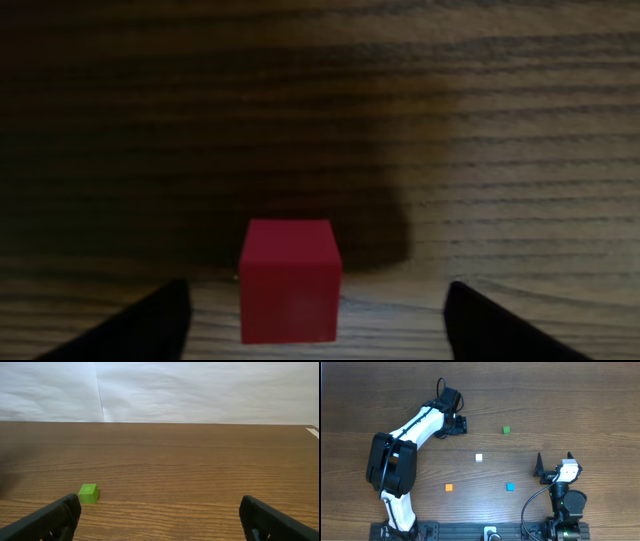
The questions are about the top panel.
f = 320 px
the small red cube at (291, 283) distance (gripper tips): 0.9 in
